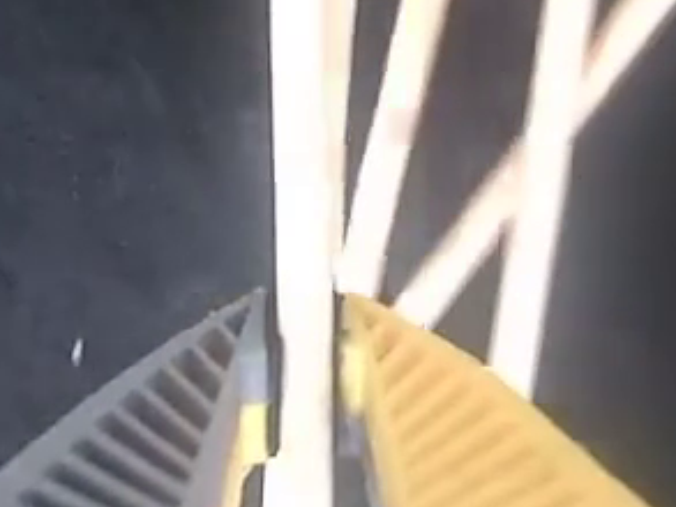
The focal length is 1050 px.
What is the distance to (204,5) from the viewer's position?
13.5 centimetres

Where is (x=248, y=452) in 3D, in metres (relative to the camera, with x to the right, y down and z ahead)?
(-0.009, 0.021, 0.113)

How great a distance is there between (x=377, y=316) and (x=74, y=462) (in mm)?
40

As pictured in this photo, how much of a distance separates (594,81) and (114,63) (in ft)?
0.208

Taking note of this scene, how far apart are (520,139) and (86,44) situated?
0.193 ft

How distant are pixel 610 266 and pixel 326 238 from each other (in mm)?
45

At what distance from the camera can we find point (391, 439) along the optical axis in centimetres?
10.6

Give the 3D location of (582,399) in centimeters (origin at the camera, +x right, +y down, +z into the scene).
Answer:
(3.6, 2.2, 15.7)

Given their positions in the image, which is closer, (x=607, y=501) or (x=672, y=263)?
(x=607, y=501)

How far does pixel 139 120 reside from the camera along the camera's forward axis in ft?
0.467

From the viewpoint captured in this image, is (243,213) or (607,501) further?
(243,213)

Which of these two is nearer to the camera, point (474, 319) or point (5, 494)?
point (5, 494)

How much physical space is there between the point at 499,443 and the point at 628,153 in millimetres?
54

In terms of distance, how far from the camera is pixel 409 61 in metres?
0.136

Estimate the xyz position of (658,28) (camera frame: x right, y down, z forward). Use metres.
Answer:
(0.041, -0.029, 0.132)

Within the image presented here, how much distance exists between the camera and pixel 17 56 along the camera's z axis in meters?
0.140

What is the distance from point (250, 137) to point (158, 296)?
28 millimetres

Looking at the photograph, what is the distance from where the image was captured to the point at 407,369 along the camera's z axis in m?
0.116

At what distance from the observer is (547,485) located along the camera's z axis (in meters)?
0.097

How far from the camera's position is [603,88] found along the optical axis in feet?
0.445

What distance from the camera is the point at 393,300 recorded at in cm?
15.3
